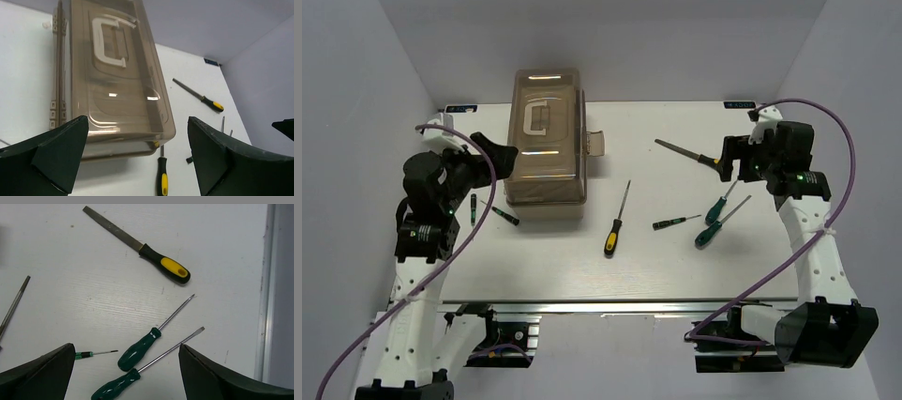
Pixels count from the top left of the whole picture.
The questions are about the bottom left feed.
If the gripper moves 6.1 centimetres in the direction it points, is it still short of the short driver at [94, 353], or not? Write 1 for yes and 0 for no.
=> 1
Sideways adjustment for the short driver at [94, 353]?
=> left: 7.2 centimetres
